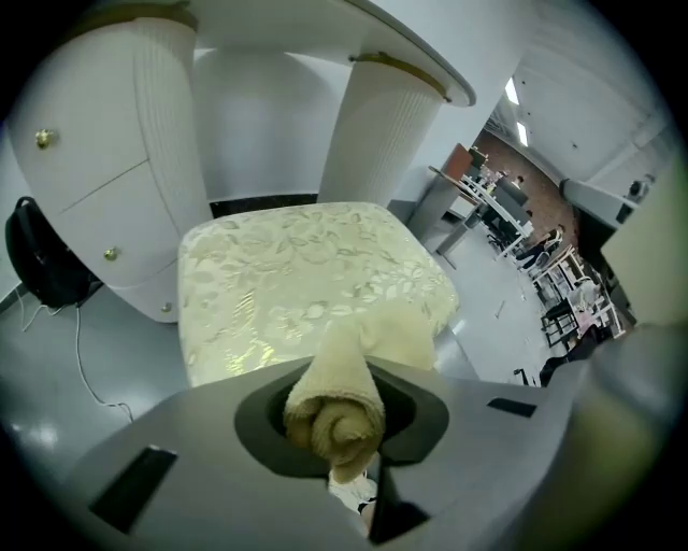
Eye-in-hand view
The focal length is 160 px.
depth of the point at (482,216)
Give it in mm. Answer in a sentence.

Judging by eye, the point at (482,216) is 3169 millimetres from the camera.

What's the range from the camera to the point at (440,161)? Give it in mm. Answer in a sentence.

The distance between the camera and the point at (440,161) comes out to 1069 millimetres.

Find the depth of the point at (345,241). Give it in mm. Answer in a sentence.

From the lens, the point at (345,241) is about 198 millimetres away.

